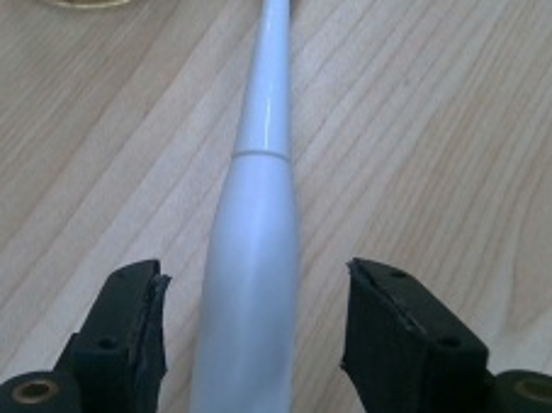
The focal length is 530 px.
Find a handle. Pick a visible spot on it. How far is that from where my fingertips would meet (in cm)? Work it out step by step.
Where the fingertips would meet: pixel (249, 281), depth ≈ 11.2 cm
Handle: pixel (246, 297), depth ≈ 12.9 cm
Forward = object depth - fingertip depth = 12.9 - 11.2 = 1.7 cm
Right of the fingertips ≈ 0.1 cm
Down from the fingertips ≈ 0.4 cm
Straight-line distance = √(forward² + right² + down²) = √(1.7² + 0.1² + 0.4²) = 1.7 cm
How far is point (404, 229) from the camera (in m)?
0.149
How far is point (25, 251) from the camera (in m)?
0.152
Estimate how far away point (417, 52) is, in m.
0.156
